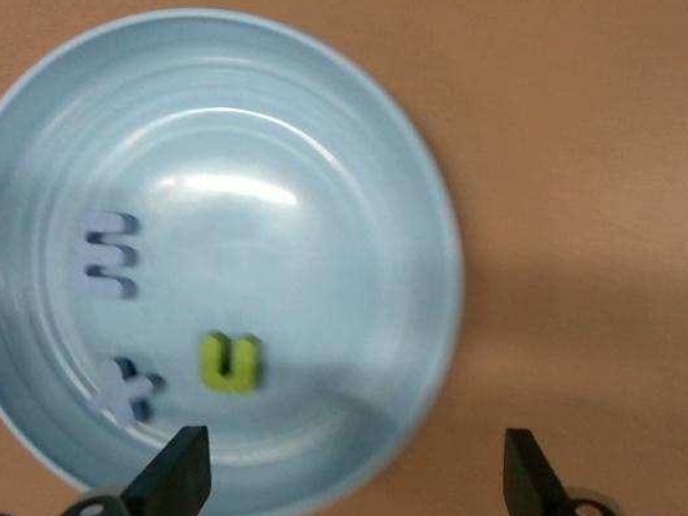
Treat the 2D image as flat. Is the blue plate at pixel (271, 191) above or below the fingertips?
Above.
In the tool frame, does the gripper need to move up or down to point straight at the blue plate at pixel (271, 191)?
Up.
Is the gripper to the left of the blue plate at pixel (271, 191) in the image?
No.
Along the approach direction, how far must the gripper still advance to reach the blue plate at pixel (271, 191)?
Around 5.2 centimetres.
